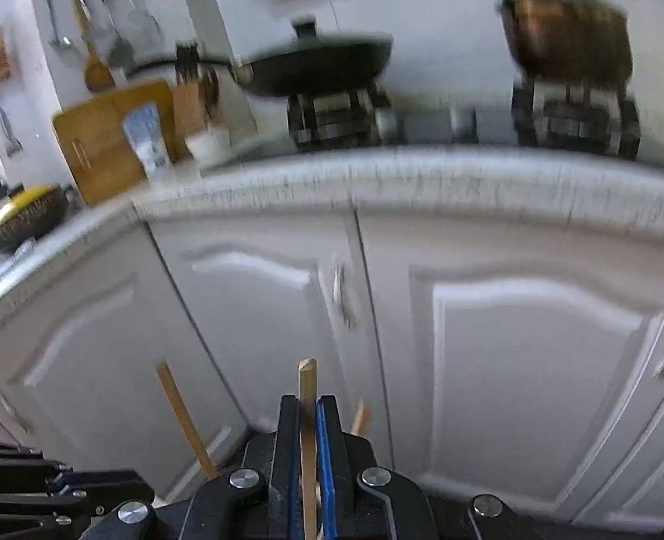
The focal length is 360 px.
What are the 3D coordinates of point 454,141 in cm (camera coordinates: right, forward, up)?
(14.3, 38.0, 15.0)

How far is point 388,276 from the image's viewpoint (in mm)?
442

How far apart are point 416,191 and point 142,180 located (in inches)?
30.74

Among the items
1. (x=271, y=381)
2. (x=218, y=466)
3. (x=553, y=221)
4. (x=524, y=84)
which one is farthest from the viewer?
(x=218, y=466)

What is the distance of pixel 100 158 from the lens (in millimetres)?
743

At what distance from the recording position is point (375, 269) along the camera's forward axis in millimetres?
444

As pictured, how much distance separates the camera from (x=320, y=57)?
1.653 ft

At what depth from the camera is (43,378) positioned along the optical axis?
451mm

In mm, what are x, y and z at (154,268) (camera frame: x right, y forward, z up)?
(-355, 662, 10)

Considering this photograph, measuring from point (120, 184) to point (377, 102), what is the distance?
2.149ft

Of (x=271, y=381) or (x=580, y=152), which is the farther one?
(x=271, y=381)

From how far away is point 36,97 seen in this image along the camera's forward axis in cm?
67.7

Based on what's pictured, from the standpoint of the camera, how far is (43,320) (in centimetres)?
45.6

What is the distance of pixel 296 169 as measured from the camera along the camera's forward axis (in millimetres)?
414

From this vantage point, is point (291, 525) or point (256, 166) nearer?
point (291, 525)

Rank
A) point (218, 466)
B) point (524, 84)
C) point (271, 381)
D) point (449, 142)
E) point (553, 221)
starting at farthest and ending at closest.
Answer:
point (218, 466)
point (271, 381)
point (524, 84)
point (449, 142)
point (553, 221)

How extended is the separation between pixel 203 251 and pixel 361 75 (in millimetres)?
416

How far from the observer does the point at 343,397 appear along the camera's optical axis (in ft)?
2.053

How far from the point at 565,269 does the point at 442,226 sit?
141mm

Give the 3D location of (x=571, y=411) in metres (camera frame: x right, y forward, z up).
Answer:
(0.341, 0.391, -0.181)

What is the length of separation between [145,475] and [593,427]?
889 millimetres

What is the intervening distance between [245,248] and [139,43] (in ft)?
2.693

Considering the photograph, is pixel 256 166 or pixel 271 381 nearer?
pixel 256 166
